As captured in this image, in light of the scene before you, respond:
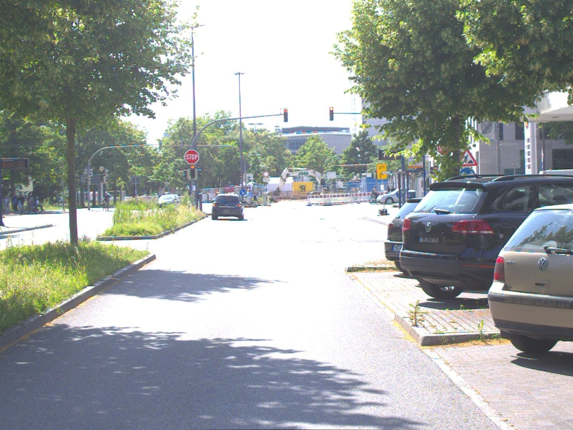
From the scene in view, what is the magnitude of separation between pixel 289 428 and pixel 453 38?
16.3m

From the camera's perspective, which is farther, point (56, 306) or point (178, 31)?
point (178, 31)

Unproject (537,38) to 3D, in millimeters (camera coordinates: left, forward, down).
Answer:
(-2754, 13461, -1925)

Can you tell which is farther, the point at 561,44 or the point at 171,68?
the point at 171,68

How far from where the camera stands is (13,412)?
8.72 meters

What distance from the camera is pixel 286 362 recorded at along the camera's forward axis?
36.7 ft

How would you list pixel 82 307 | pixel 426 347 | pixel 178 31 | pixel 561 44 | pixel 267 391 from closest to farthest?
pixel 267 391 < pixel 426 347 < pixel 561 44 < pixel 82 307 < pixel 178 31

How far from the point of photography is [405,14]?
2382 centimetres

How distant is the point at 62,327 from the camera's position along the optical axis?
1386 centimetres

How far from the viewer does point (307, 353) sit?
38.3 ft

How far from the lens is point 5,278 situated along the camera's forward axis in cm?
1576

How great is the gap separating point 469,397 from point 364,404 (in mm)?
885

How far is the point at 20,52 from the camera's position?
1451 centimetres

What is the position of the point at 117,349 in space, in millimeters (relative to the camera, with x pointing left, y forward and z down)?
(1655, 12027, 1304)

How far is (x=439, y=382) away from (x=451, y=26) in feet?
49.2

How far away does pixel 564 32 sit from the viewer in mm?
13167

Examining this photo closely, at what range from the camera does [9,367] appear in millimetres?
10843

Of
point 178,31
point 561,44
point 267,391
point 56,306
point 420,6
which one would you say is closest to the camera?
point 267,391

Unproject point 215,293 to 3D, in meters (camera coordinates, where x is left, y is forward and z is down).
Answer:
(1.09, 18.72, 1.18)

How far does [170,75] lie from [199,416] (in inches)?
647

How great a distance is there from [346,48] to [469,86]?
3240 millimetres

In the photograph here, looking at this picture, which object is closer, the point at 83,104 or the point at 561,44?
the point at 561,44

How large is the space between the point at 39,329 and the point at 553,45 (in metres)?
6.29
